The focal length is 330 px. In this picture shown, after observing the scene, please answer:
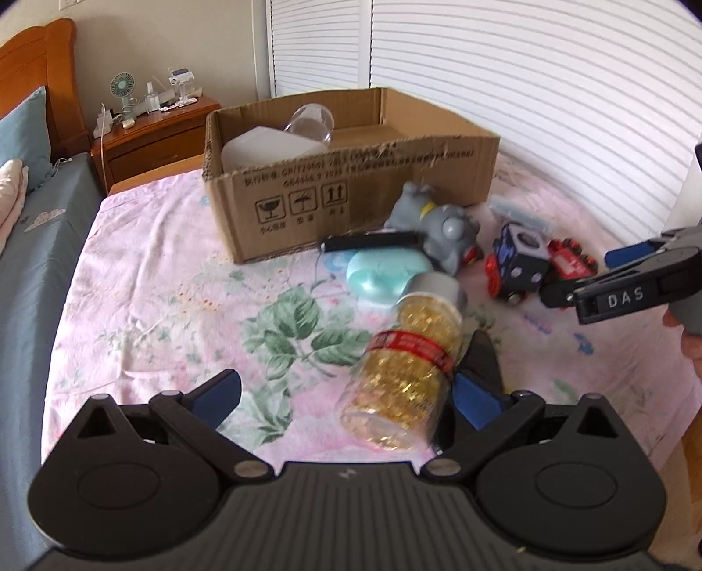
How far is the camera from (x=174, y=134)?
87.8 cm

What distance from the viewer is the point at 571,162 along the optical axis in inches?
16.14

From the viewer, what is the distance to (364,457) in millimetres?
148

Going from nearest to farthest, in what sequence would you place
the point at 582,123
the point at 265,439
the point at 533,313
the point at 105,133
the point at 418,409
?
the point at 418,409
the point at 265,439
the point at 533,313
the point at 582,123
the point at 105,133

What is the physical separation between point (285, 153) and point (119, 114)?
1164 millimetres

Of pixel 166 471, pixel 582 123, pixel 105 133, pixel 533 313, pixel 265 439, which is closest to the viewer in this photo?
pixel 166 471

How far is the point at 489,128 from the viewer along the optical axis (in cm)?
52.1

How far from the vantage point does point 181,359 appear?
187 mm

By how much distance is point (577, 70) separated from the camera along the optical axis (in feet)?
1.028

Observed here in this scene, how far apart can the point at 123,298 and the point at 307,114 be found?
277 millimetres

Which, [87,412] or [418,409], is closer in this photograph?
[87,412]

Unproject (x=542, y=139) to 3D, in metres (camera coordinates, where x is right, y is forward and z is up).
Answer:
(0.332, 0.439, 0.264)

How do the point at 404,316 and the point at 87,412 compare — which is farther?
the point at 404,316

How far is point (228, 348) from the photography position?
7.62 inches

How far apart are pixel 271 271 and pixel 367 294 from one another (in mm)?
75

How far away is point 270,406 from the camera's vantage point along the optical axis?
16.8 centimetres

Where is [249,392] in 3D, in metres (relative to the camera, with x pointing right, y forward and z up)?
(-0.055, 0.173, -0.055)

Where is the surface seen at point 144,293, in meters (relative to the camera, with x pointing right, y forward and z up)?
(-0.161, 0.225, 0.001)

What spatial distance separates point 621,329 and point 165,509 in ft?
0.972

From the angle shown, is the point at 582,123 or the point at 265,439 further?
the point at 582,123

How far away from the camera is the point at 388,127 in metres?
0.435

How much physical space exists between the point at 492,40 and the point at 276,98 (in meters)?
0.402

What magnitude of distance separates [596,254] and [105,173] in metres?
1.229
